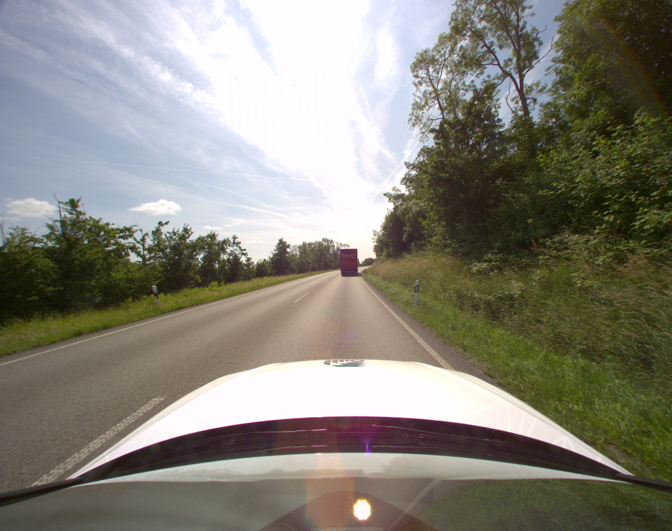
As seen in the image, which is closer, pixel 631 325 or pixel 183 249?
pixel 631 325

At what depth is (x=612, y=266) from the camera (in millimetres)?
5387

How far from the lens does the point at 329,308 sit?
8928mm

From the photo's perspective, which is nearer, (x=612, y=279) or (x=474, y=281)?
(x=612, y=279)

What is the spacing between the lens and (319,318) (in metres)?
7.36

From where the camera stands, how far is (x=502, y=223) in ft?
36.8

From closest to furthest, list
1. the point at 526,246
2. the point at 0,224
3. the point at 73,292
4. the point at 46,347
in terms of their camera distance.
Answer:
the point at 46,347
the point at 526,246
the point at 0,224
the point at 73,292

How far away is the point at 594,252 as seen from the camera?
576 centimetres

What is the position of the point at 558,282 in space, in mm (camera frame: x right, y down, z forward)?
(5256, 436, 6069)

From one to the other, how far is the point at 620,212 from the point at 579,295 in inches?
136

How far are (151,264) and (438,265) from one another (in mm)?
28054

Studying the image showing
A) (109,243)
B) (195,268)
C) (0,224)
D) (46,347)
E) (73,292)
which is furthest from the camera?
(195,268)

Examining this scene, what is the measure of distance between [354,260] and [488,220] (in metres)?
24.5

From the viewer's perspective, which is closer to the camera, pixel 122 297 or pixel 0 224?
pixel 0 224

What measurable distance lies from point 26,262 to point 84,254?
2.94 meters

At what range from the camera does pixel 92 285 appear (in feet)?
56.8

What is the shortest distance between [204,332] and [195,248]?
30872mm

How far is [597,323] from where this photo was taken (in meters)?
4.08

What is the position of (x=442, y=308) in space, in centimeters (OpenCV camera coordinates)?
(340, 147, 839)

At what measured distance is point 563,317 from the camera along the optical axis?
5021 millimetres

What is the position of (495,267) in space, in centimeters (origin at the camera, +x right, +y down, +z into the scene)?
(575, 14, 936)

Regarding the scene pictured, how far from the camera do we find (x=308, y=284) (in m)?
21.5

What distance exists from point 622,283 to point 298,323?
21.8ft
